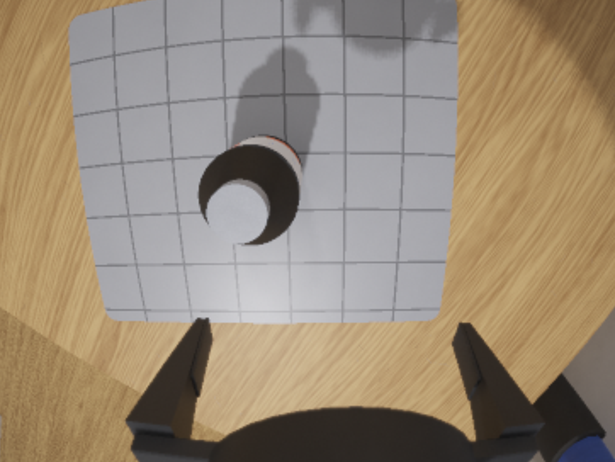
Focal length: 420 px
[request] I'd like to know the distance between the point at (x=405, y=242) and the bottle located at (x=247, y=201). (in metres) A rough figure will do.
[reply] About 0.18 m.
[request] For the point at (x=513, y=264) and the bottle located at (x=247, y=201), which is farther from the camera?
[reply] I'd go with the point at (x=513, y=264).
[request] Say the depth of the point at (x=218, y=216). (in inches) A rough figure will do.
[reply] Estimated at 8 in.
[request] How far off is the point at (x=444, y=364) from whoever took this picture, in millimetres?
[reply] 372 mm.
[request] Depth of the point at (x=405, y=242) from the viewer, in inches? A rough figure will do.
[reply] That's 13 in.
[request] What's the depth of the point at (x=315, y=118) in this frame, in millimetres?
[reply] I'd estimate 305 mm.
